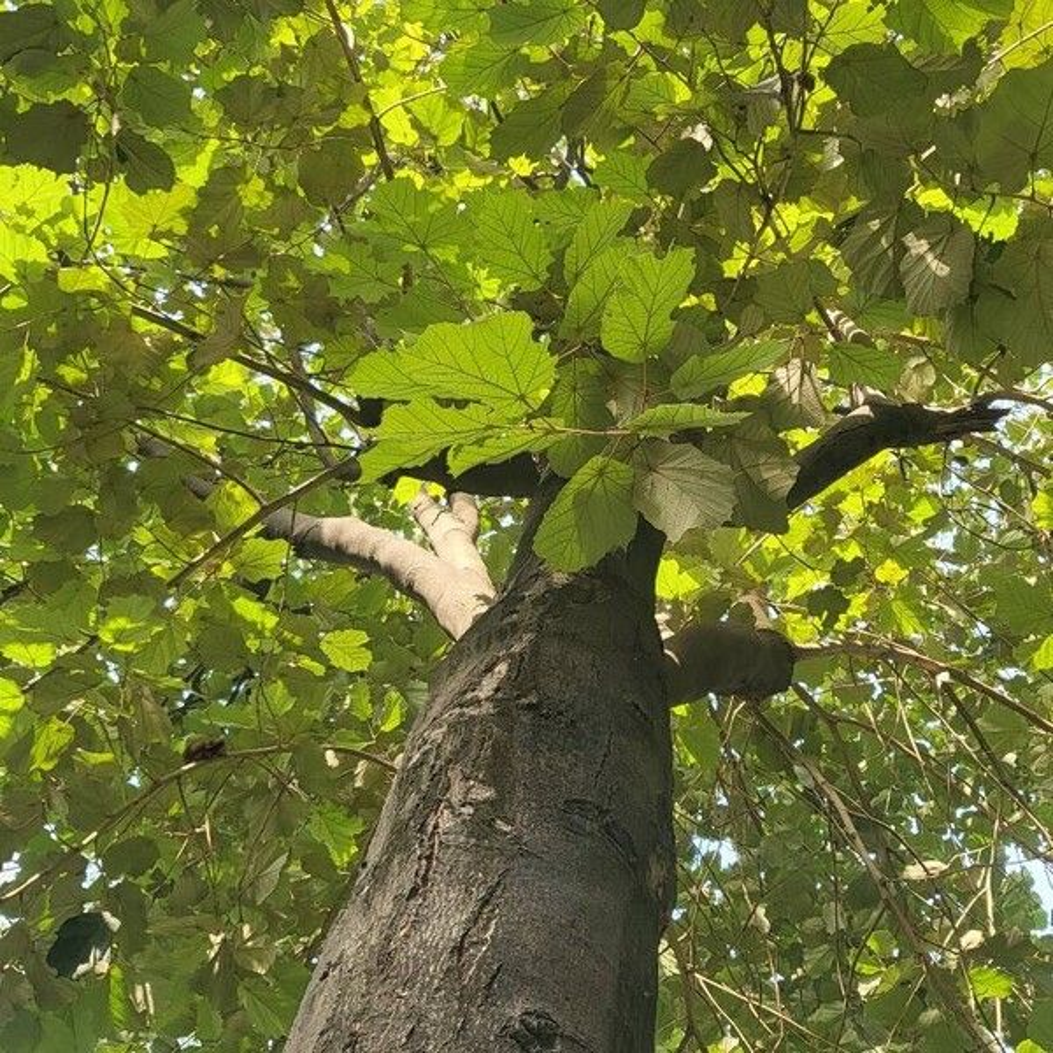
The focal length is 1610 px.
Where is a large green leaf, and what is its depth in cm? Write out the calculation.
Location: (464, 365)
Edges: (351, 374), (551, 358)
Apparent size = sqrt((551 - 351)^2 + (374 - 358)^2) = 201 px
Real size: about 17.8 cm
Distance from the camera = focal length * real size / apparent size = 1610 * 17.8 / 201 = 142.6 cm
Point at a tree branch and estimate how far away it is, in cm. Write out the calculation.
Location: (350, 548)
Edges: (139, 446), (487, 604)
Apparent size = sqrt((487 - 139)^2 + (604 - 446)^2) = 382 px
Real size: about 65.7 cm
Distance from the camera = focal length * real size / apparent size = 1610 * 65.7 / 382 = 276.9 cm
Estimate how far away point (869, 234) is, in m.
1.910
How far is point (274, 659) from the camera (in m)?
2.475
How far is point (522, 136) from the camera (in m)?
2.043
